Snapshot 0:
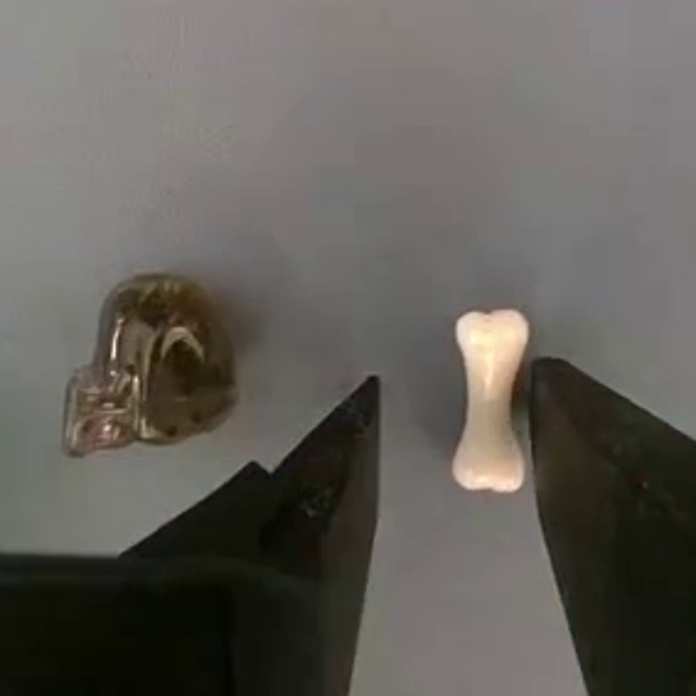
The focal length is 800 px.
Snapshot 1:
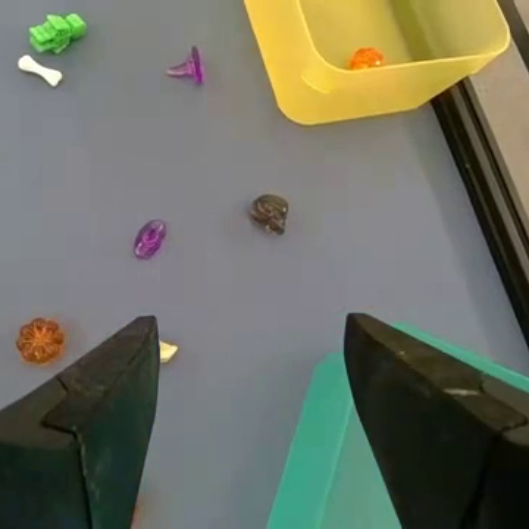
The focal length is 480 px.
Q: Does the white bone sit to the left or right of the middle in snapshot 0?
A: Right.
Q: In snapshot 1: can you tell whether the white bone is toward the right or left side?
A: Left.
